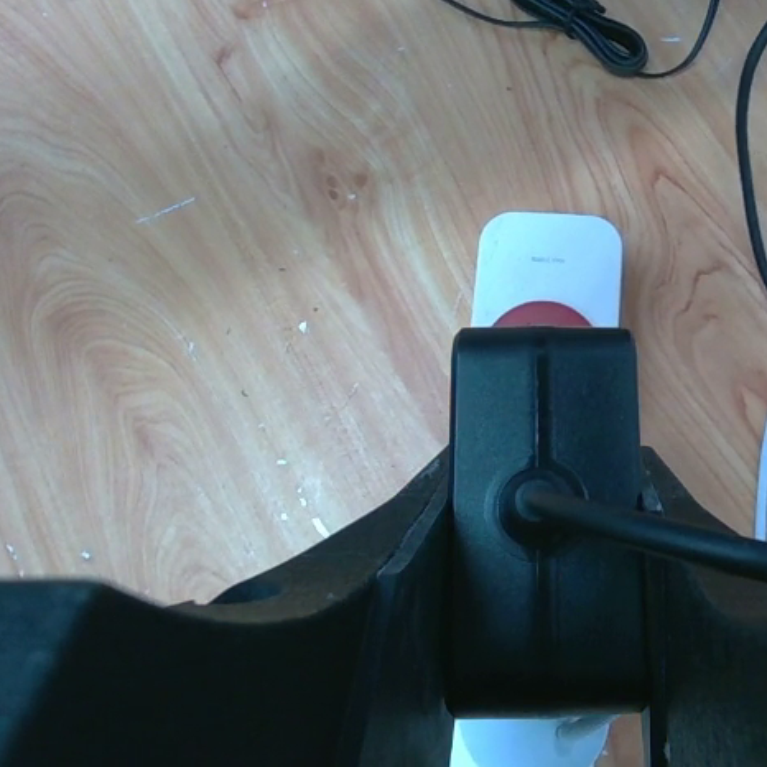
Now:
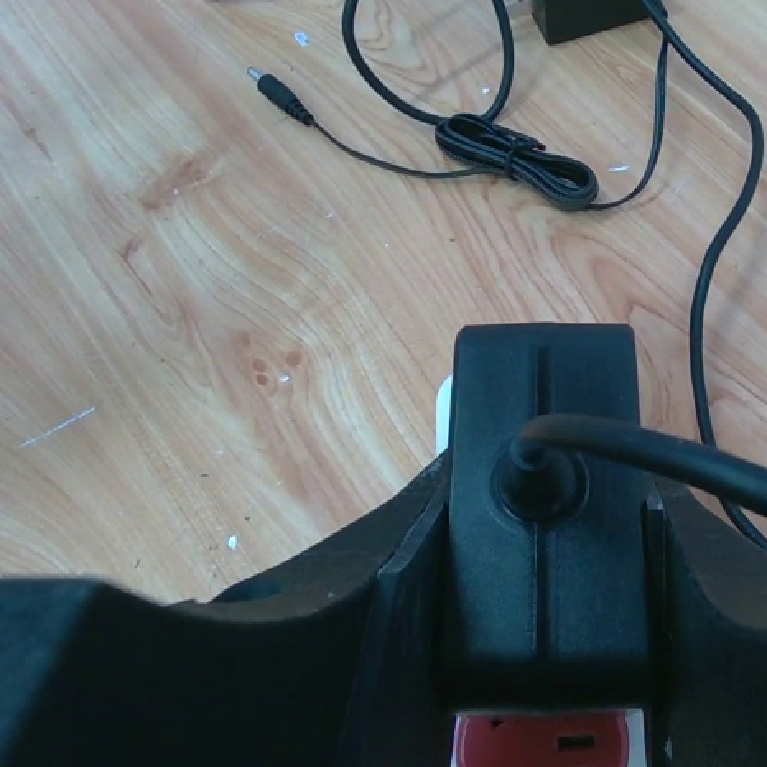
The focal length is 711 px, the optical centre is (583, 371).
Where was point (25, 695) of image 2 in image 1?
on the gripper
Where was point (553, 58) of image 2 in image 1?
out of view
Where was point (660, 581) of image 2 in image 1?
on the gripper
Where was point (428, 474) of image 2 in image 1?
on the gripper
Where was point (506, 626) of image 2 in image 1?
moved
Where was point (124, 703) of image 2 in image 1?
on the gripper
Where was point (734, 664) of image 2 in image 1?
on the gripper
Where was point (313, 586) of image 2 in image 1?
on the gripper
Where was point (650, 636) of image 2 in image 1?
on the gripper
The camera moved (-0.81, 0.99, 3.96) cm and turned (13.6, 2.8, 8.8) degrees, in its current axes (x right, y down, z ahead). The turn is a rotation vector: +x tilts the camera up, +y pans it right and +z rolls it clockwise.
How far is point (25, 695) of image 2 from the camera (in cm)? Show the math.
In image 1: it moves with the camera, so can't triangulate
Depth: about 3.3 cm
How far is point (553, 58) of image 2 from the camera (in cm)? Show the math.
In image 1: out of view, so can't triangulate
Depth: about 28.3 cm
